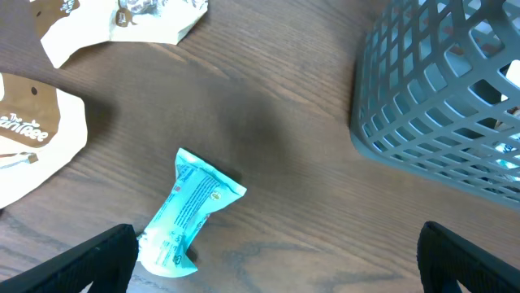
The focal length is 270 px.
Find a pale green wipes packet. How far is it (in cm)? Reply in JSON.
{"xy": [205, 190], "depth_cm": 25.9}
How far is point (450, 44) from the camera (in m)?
0.199
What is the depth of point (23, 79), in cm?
26.0
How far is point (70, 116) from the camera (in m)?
0.248
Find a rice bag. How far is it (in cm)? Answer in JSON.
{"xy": [78, 24], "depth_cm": 29.6}
